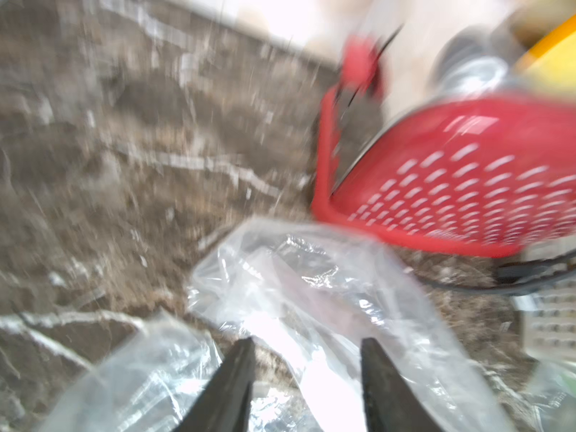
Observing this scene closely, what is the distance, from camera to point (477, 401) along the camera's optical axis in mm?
247

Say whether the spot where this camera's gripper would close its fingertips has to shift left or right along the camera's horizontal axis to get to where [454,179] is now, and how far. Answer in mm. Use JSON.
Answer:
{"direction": "right", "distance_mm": 105}

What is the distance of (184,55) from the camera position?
13.29 inches

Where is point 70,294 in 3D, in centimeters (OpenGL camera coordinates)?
(-19.4, -6.6, -23.3)

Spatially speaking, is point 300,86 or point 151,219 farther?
point 300,86

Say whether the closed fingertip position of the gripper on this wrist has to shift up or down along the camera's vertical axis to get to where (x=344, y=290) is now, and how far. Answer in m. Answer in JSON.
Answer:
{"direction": "down", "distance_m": 0.028}

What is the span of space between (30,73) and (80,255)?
216 mm

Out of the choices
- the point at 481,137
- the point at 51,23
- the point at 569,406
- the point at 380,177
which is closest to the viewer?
the point at 481,137

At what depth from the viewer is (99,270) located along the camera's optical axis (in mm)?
242

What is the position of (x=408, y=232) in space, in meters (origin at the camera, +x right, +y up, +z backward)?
(0.128, -0.016, -0.246)

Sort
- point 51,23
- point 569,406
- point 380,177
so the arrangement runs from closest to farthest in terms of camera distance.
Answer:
point 380,177
point 569,406
point 51,23

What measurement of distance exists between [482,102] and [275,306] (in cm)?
22.6

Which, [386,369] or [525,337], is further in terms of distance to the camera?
[525,337]

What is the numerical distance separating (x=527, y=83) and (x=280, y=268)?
23.2 centimetres

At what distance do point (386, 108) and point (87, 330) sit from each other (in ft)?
0.98

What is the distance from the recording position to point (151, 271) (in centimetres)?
24.7

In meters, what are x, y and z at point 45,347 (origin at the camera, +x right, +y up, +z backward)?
(-0.202, -0.104, -0.219)

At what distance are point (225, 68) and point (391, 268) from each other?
0.33 metres

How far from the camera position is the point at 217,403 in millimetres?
66

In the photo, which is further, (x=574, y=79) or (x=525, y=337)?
(x=525, y=337)

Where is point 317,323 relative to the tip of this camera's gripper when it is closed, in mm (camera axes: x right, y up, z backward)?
(25, -55, -157)

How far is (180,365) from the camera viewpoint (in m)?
0.23

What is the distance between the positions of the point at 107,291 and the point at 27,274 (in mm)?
67

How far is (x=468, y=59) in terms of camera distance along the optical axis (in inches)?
5.10

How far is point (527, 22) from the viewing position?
13.9 cm

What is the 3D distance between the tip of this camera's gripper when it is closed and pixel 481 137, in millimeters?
139

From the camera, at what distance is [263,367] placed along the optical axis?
0.23 m
